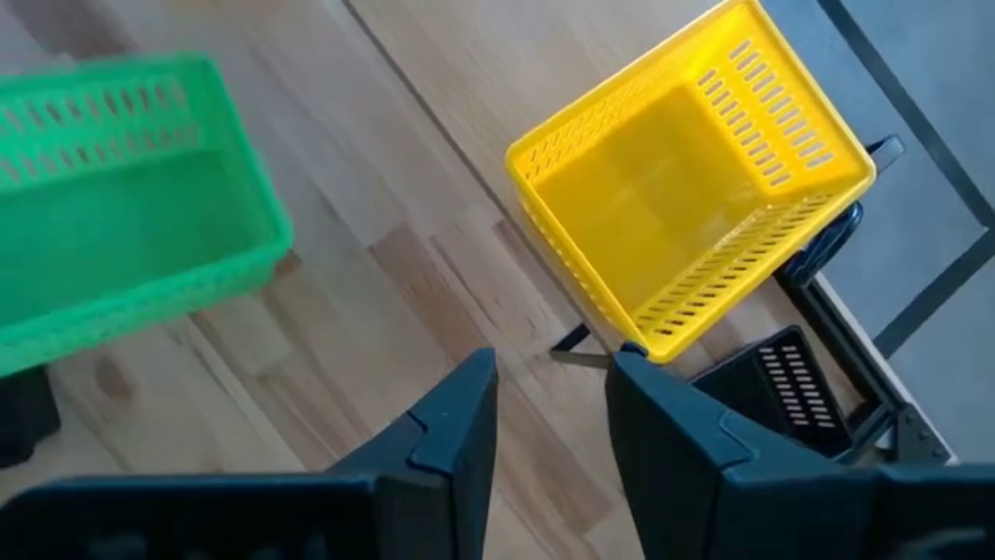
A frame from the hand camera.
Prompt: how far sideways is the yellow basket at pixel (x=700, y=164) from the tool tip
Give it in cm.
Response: right 10.1 centimetres

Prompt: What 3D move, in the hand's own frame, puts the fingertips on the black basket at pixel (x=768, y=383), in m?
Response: right 0.210 metres, down 0.173 metres, forward 0.270 metres

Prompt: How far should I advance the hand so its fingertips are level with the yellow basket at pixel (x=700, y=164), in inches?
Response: 7.9 inches

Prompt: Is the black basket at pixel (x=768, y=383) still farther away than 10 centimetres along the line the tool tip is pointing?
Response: yes

